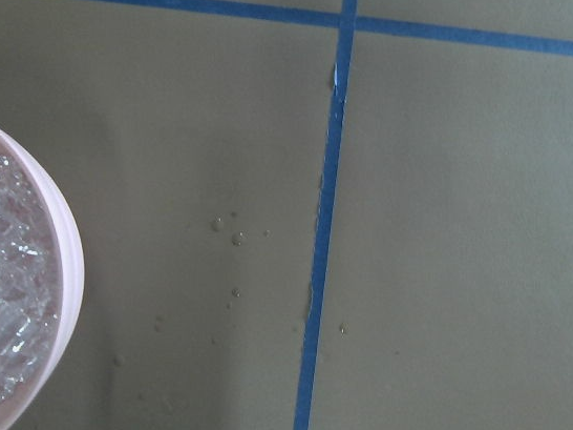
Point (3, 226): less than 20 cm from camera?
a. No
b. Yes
a.
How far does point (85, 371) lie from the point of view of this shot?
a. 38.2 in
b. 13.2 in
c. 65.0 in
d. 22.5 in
b.
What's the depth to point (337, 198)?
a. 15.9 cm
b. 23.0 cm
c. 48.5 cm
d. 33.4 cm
d.
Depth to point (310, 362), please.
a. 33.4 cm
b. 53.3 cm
a.
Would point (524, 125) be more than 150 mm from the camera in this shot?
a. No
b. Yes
b.
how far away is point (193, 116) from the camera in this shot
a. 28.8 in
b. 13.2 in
b.
